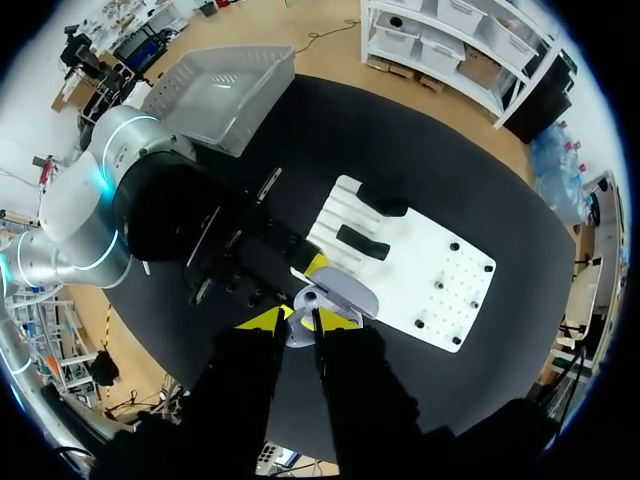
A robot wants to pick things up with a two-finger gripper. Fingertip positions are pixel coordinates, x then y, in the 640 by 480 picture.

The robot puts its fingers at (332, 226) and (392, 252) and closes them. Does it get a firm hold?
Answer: Yes

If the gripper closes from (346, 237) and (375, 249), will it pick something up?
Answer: No

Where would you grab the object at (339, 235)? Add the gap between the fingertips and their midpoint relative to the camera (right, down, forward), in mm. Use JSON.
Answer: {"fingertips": [[353, 258], [367, 229]], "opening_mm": 42, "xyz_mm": [70, 14, 268]}

